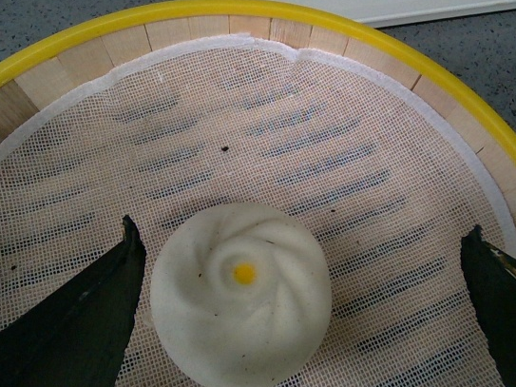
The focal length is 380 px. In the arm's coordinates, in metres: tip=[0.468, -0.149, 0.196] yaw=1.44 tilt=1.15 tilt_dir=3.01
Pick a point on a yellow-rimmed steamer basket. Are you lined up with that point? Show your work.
Yellow-rimmed steamer basket: at (20, 87)
Where the gripper would land if lowered straight down: (295, 262)
Gap right in the image ≈ -0.099 m
Gap up in the image ≈ 0.061 m
Image right, in the arm's axes = (cos(yaw), sin(yaw)) = (cos(1.44), sin(1.44)) = (0.130, 0.991)
Image up, in the arm's axes = (-sin(yaw), cos(yaw)) = (-0.991, 0.130)
Move = gap right * image right + gap up * image up = -0.099 * (0.130, 0.991) + 0.061 * (-0.991, 0.130) = (-0.073, -0.090) m
Goal = tip + move = (0.468, -0.149) + (-0.073, -0.090) = (0.395, -0.239) m
Distance to move = sqrt((-0.073)^2 + (-0.090)^2) = 0.116 m
Lined up (within 0.02 m)? 0.116 >= 0.02, so no
